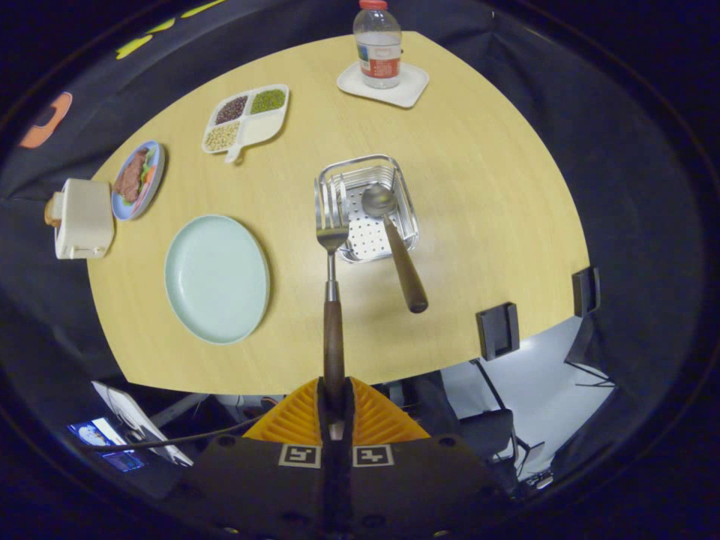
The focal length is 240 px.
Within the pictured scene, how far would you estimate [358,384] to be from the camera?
12.7 cm

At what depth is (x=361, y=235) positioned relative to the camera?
0.288 metres

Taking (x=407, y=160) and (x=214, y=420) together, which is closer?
(x=407, y=160)

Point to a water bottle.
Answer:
[378,45]

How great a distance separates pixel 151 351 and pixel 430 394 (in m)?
0.759

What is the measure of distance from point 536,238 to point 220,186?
484 millimetres

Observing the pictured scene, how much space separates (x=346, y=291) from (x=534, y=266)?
10.49 inches

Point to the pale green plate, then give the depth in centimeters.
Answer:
(217, 277), 31.5 centimeters

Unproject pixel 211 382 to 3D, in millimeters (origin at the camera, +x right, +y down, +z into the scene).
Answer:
(-276, 243, 340)

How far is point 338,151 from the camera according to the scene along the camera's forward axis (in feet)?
0.971

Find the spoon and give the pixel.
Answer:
[392, 241]

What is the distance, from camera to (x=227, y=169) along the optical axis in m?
0.314

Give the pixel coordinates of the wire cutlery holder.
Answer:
(407, 204)

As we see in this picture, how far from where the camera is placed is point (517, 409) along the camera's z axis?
1.007 metres

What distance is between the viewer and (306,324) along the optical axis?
0.313 metres

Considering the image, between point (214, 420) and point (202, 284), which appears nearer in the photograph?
point (202, 284)

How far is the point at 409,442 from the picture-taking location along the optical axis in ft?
0.206

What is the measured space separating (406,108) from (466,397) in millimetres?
1413

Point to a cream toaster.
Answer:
(82,218)

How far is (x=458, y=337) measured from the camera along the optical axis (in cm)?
29.0

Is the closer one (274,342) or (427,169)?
(427,169)

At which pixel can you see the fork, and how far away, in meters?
[332, 247], 0.172 meters

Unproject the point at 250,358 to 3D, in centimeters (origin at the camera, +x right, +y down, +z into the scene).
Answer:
(-16.9, 15.8, 32.6)
